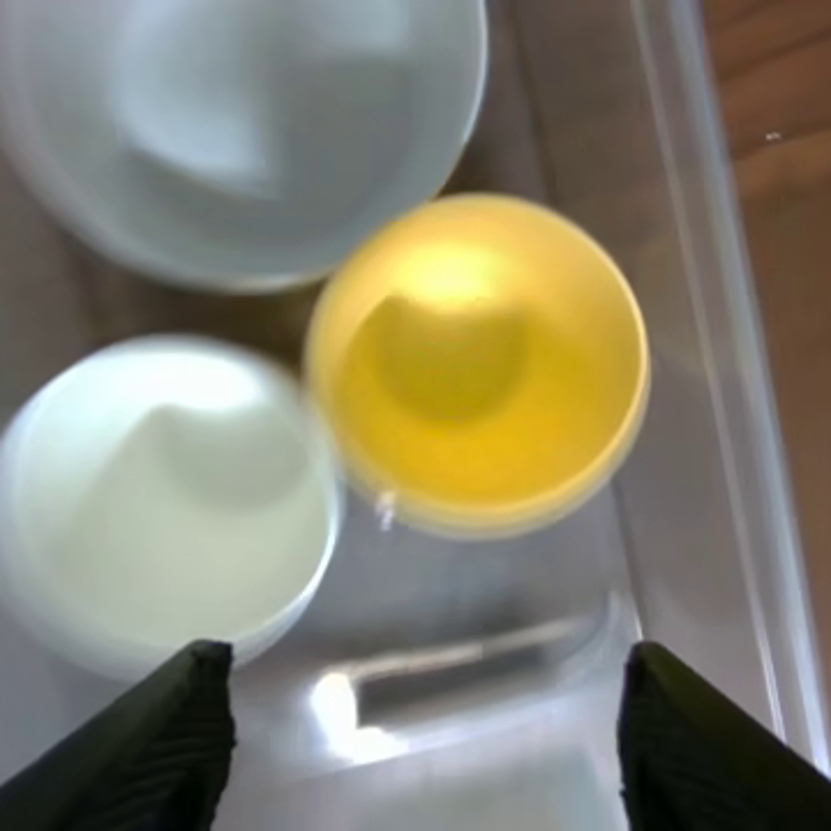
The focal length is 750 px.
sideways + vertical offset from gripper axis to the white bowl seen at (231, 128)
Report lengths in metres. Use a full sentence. To center the white bowl seen at (231, 128) on the tool axis, the gripper moves 0.057 m to the left and 0.050 m up.
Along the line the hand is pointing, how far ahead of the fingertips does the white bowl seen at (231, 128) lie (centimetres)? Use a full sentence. In the gripper's forward direction, the gap from the tips to the white bowl seen at (231, 128) measures 18.0 cm.
